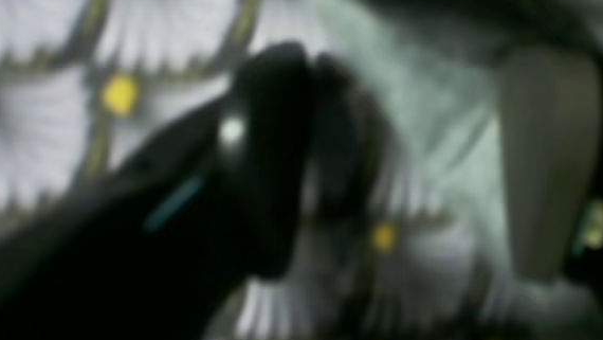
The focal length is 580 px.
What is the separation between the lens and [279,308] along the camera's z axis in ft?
0.426

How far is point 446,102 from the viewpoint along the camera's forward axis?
0.107 meters

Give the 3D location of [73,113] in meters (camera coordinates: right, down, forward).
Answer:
(-0.042, -0.011, 0.119)

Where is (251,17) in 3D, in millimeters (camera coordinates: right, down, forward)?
(-9, -30, 115)

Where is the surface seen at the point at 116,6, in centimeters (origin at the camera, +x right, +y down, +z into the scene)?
(-3.4, -3.1, 11.4)

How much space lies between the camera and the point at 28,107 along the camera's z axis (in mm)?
119

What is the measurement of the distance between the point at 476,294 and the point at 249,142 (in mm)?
73

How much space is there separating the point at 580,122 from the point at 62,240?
0.219ft

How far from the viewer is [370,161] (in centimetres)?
12.0

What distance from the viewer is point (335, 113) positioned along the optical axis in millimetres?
114

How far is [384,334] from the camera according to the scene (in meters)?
0.132

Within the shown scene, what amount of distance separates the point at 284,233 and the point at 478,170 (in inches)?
1.59

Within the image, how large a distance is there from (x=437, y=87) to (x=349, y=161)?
0.025 meters

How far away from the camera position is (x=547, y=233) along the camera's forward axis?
0.275ft

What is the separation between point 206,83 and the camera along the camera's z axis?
0.394ft

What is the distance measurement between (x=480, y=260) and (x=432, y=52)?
0.051 metres

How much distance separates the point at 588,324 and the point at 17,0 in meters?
0.140

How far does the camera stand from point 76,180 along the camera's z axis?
122 mm
